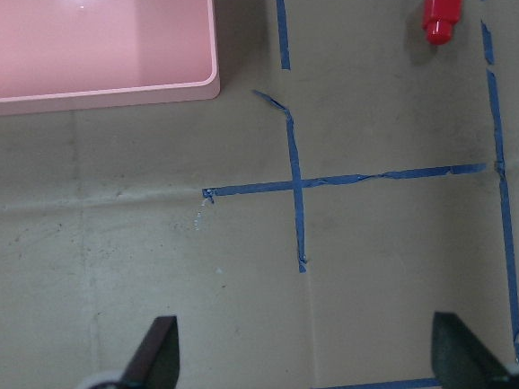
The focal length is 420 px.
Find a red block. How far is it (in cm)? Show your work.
Pixel: (443, 3)
Opposite edges: (424, 13), (460, 17)
Size in the image = sqrt((460 - 424)^2 + (17 - 13)^2) = 36 px
True size: about 3.8 cm
Depth = focal length * true size / size in the image = 420 * 3.8 / 36 = 44.3 cm
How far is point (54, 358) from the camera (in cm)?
47.8
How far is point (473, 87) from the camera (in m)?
0.486
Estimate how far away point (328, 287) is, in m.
0.479
